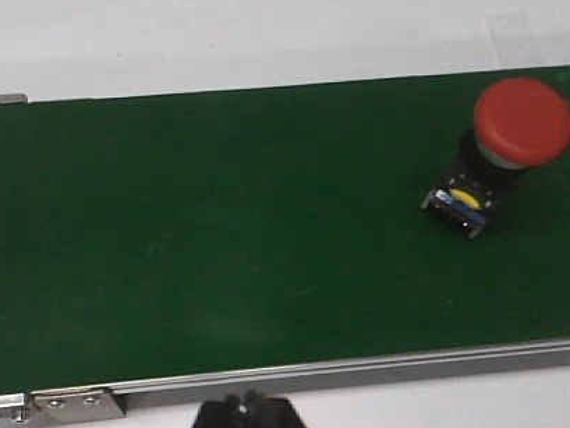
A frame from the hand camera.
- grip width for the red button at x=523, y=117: 37 mm
